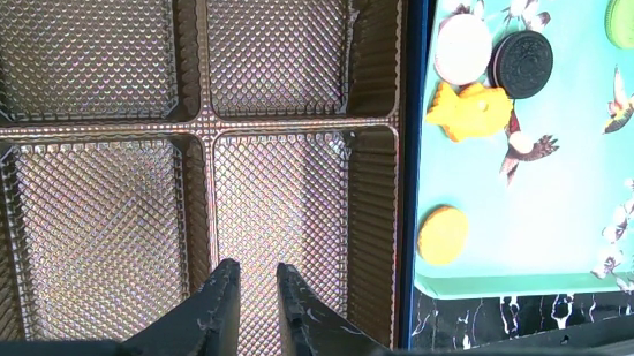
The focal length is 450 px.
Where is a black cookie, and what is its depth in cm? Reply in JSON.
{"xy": [522, 61], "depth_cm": 30.2}
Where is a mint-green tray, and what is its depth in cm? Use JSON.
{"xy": [535, 240], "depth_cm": 35.8}
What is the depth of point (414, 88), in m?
0.222
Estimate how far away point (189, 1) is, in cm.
20.3
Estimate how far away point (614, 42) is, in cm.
33.3
